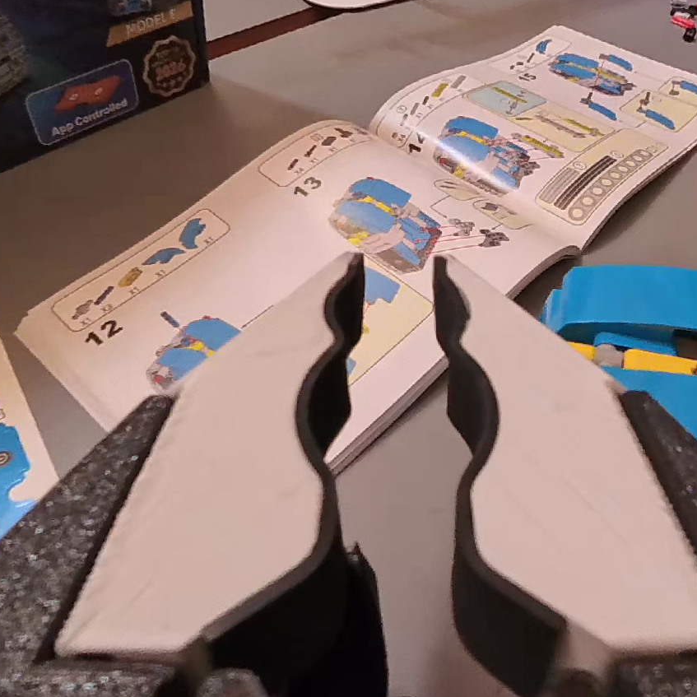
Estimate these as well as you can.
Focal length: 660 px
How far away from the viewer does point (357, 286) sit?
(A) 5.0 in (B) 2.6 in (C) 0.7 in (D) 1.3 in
(A) 5.0 in
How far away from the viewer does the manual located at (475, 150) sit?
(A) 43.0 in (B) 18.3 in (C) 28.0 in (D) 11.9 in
(D) 11.9 in
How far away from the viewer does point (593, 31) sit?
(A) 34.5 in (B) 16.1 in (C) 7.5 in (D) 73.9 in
(B) 16.1 in
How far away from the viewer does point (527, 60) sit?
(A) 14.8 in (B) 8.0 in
(A) 14.8 in
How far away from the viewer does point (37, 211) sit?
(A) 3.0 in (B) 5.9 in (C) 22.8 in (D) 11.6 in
(D) 11.6 in
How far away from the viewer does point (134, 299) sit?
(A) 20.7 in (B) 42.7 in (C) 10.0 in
(C) 10.0 in
